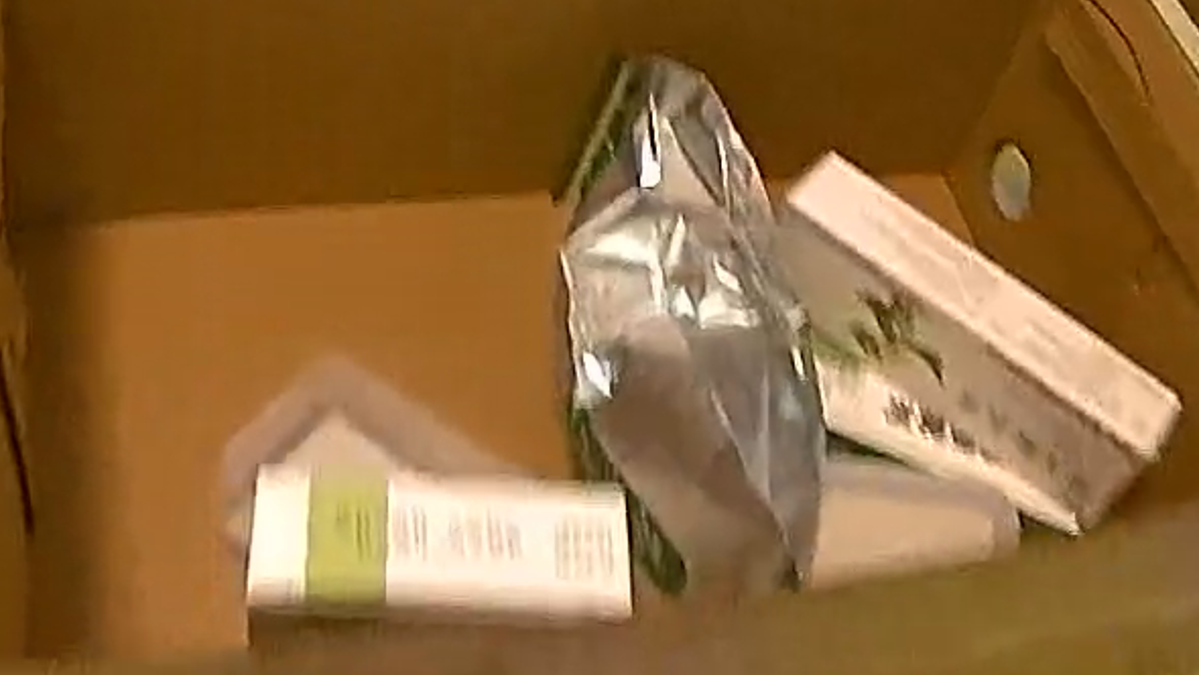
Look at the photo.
Q: To get to the silver foil pouch, must the small green-and-white carton at (448, 545) move right or left in the picture?
A: right
Q: Against the longer white carton at (976, 338), is the silver foil pouch positioned right or left in this shot?
A: left
Q: For the silver foil pouch to reach the small green-and-white carton at (448, 545), which vertical direction in the image does it need to move?
A: down
Q: Ignoring horizontal offset, is the small green-and-white carton at (448, 545) down or up from the longer white carton at (976, 338) in the frame?
A: down
Q: Tell me whether the longer white carton at (976, 338) has to head closer to the camera or farther from the camera to reach the small green-and-white carton at (448, 545).
A: closer
